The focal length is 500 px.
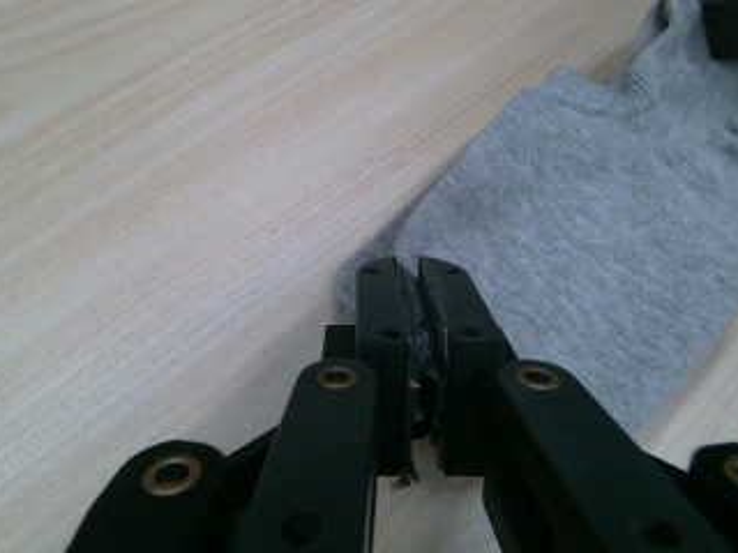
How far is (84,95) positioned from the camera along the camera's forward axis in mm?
156

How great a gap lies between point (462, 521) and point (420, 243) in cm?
6.3

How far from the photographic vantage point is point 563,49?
0.627 feet

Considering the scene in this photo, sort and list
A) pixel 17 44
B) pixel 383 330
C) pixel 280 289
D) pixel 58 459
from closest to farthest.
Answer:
1. pixel 383 330
2. pixel 58 459
3. pixel 280 289
4. pixel 17 44

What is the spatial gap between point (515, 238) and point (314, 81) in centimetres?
9.1

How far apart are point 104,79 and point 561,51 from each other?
0.535 feet

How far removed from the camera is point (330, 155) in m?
0.155

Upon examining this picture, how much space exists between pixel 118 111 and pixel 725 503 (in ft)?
0.562

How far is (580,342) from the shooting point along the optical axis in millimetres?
111

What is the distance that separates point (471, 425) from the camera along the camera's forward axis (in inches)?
3.04

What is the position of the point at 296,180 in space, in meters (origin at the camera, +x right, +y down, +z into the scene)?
(-0.022, -0.029, 0.149)

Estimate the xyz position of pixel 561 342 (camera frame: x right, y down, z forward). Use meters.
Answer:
(0.042, 0.014, 0.111)

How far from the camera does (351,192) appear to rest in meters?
0.150

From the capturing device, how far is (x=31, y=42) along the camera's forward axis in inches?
6.44

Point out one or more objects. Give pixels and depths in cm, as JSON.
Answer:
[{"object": "sock", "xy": [612, 217], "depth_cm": 13.1}]

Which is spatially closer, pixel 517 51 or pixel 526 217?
pixel 526 217

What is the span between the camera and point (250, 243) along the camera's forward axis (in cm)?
13.8

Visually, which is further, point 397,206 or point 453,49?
point 453,49
